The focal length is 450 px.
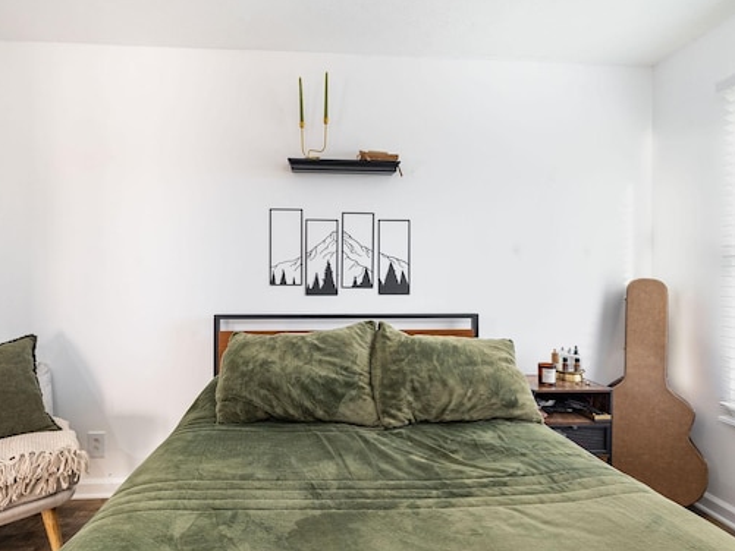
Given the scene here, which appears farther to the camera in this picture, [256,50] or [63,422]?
[256,50]

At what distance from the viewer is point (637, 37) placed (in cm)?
251

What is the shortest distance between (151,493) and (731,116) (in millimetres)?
3024

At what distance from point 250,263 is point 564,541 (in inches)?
79.8

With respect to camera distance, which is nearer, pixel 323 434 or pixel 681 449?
pixel 323 434

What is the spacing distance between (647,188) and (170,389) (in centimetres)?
309

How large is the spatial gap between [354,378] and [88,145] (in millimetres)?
1998

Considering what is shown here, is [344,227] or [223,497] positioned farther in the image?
[344,227]

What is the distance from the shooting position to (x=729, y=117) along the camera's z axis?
239 centimetres

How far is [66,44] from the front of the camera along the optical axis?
2456mm

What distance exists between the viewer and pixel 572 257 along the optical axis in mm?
2801

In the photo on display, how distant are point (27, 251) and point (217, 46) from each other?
157cm

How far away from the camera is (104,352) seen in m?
2.47

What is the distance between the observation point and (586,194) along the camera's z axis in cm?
281

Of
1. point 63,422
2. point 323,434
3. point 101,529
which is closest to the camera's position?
point 101,529

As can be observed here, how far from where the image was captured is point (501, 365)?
2.00m

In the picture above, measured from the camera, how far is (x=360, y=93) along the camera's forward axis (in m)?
2.65

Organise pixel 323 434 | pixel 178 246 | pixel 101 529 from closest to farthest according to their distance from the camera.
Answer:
pixel 101 529, pixel 323 434, pixel 178 246

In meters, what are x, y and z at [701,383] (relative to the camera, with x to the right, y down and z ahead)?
(1.80, 0.58, 2.53)

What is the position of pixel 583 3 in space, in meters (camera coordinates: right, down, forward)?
(1.00, -1.27, 2.18)

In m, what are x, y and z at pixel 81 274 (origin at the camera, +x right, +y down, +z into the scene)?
(-1.61, 0.00, 2.46)

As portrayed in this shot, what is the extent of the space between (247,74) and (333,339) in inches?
64.3

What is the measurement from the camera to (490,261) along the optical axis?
2744 mm
